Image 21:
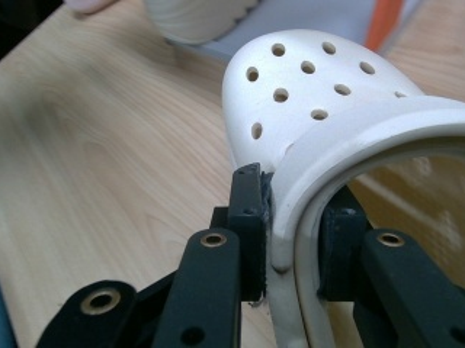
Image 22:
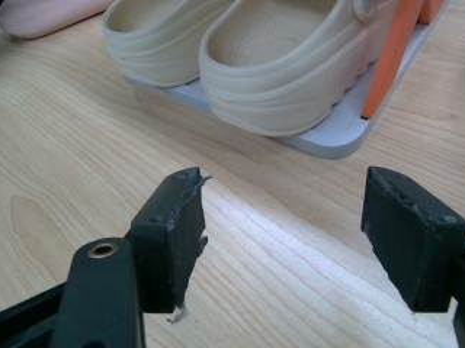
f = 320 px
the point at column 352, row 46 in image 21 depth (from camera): 0.147 m
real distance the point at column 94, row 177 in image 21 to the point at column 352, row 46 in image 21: 0.238 m
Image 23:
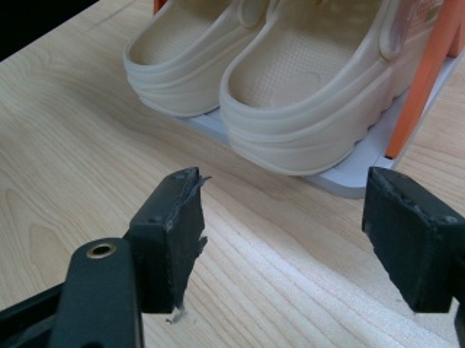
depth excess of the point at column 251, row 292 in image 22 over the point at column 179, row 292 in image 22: 0.089 m
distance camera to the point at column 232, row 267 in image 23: 0.187 m
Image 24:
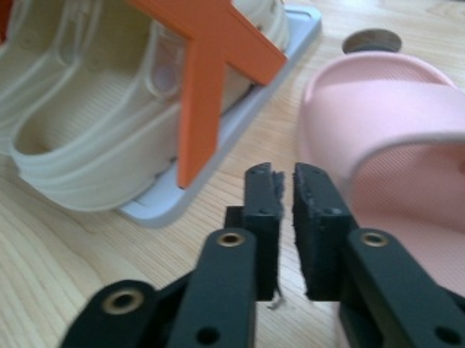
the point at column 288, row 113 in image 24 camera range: 0.245 m
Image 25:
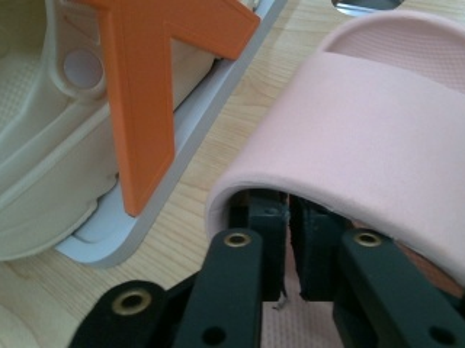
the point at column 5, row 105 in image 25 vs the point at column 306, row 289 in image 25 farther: the point at column 5, row 105 in image 25
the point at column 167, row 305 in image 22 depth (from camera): 0.076 m
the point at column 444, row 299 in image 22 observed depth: 0.070 m
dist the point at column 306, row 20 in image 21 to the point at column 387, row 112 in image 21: 0.215 m
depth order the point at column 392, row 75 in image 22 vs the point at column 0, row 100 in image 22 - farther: the point at column 0, row 100 in image 22
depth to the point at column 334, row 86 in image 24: 0.185 m
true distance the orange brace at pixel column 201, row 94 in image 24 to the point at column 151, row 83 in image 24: 0.030 m
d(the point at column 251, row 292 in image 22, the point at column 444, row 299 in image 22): 0.109 m
